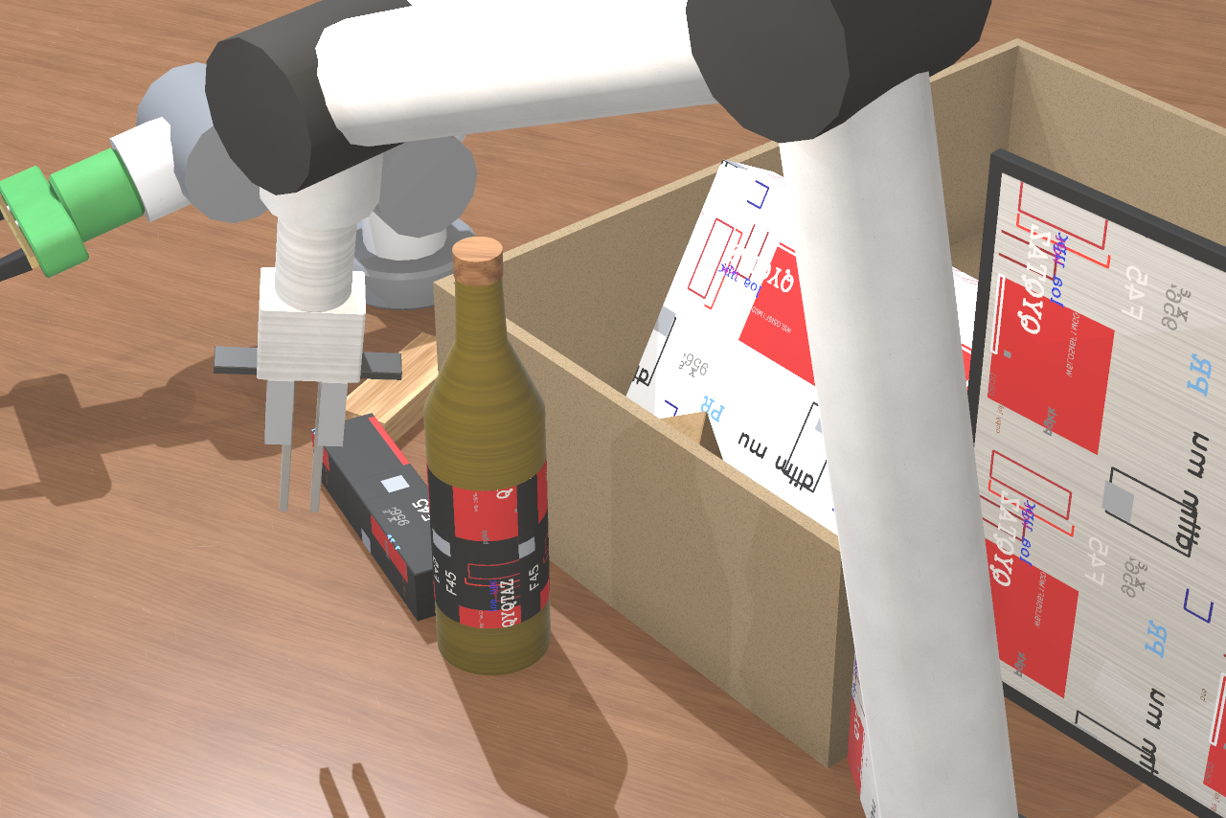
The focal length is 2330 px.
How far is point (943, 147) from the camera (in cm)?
191.3
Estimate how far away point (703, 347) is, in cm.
167.6
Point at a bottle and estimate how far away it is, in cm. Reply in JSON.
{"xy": [487, 483], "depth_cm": 144.1}
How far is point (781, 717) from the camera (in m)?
1.474
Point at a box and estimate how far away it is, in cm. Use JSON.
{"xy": [384, 508], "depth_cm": 161.3}
